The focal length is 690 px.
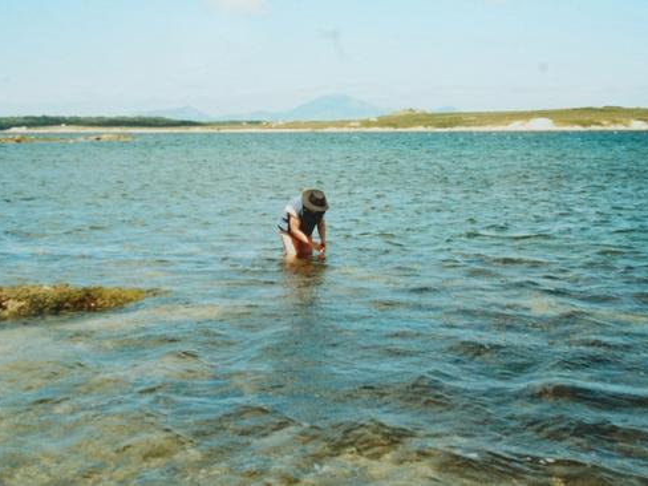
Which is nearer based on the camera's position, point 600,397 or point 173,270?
point 600,397

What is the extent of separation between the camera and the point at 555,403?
7.24 m

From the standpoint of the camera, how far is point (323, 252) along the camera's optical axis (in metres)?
16.0

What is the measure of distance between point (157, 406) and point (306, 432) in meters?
1.69

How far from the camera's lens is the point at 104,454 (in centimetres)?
601

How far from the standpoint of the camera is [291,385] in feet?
25.5

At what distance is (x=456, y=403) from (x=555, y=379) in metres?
1.45

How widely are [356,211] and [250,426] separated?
2064cm

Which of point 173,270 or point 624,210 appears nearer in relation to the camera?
point 173,270

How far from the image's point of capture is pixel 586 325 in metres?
10.3

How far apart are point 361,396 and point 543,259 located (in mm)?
10074

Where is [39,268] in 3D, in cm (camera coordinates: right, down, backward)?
(-627, 57, -1508)

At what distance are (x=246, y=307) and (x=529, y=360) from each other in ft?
15.9

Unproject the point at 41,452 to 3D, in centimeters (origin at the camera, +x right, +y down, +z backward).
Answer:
(-248, 184, -603)

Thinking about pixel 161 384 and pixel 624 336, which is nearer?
pixel 161 384

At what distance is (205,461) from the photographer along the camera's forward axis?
5859 mm

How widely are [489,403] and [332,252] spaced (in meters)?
10.2

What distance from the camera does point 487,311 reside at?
11.2 meters

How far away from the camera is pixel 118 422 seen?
22.0 feet

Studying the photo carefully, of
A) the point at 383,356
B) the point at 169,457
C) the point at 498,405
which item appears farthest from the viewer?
the point at 383,356

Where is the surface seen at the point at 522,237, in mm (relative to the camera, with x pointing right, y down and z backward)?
(5720, -172, -19804)

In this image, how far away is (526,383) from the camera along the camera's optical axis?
781 cm

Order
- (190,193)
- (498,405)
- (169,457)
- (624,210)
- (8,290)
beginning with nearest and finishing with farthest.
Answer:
(169,457)
(498,405)
(8,290)
(624,210)
(190,193)
